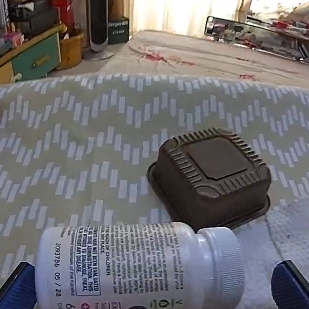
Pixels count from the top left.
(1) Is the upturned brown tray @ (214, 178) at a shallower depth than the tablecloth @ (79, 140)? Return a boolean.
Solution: True
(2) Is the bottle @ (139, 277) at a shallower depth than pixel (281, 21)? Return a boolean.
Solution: True
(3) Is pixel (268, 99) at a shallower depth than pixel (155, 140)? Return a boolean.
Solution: False
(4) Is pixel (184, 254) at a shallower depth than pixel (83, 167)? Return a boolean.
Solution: True
